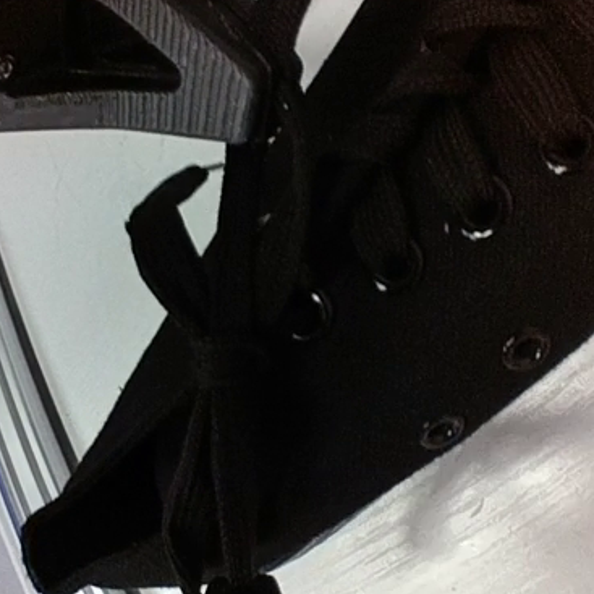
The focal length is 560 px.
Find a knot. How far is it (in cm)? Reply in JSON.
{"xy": [227, 361], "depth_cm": 8.9}
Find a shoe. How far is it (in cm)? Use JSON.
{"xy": [539, 109], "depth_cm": 6.6}
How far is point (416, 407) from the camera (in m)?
0.085
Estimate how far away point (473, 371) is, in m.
0.080
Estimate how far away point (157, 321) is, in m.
0.203
